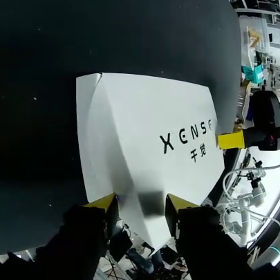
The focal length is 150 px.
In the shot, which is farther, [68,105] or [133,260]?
[133,260]

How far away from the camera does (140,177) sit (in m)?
0.110

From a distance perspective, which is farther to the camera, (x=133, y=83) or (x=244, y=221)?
(x=244, y=221)

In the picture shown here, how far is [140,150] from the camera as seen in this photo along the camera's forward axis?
113 mm

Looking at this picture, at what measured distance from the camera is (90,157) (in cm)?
12.5

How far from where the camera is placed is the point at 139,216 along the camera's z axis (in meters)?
0.109

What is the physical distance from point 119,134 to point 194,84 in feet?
0.536

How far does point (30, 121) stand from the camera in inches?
3.92

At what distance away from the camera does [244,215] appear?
95.8 cm

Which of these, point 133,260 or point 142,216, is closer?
point 142,216

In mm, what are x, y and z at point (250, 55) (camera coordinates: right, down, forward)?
(878, -683, 767)

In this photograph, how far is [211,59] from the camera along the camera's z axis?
0.913ft

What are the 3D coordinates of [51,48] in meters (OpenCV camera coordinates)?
(-0.077, -0.080, 0.091)

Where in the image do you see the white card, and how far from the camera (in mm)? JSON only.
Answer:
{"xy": [142, 139], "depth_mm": 116}

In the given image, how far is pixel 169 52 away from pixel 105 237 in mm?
227

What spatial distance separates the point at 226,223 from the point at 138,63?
1791mm

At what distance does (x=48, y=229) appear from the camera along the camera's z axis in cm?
13.1

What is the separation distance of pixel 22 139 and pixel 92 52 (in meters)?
0.103
